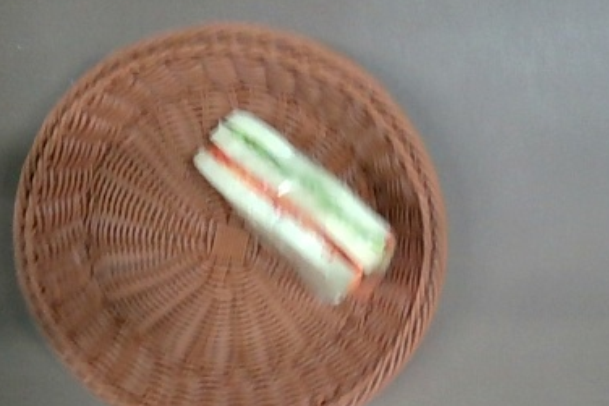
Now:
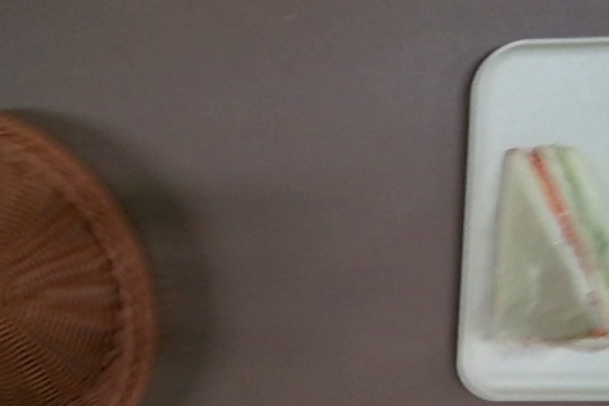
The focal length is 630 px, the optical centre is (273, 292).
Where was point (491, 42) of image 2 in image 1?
out of view
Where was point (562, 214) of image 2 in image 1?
out of view
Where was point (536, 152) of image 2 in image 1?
out of view
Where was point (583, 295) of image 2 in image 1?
out of view
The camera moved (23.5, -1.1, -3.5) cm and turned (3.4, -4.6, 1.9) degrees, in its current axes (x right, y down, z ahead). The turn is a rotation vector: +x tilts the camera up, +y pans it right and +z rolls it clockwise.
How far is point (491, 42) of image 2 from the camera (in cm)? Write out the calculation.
Same point in image 1: out of view, so can't triangulate
Depth by eye ≈ 43.3 cm
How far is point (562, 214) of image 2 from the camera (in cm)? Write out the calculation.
Same point in image 1: out of view, so can't triangulate
Depth by eye ≈ 43.2 cm
